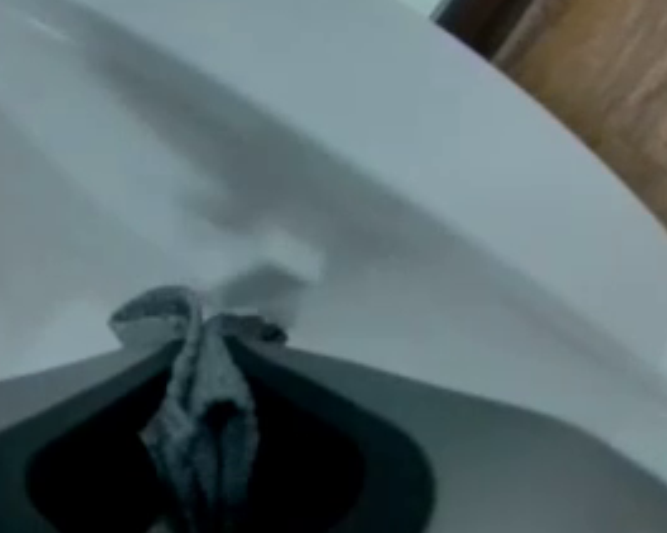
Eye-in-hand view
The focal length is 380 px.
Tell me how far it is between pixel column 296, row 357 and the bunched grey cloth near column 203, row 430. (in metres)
Looks like 0.030 m.
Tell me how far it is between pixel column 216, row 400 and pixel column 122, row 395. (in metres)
Looks like 0.024 m.
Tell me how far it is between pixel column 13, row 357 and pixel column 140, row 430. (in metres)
Looks like 0.118 m.
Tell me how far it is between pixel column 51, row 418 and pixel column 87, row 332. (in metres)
Looks like 0.122 m.
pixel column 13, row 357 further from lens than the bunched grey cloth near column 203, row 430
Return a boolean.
true
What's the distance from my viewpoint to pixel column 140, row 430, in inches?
Pixel column 140, row 430 sits about 3.4 in away.
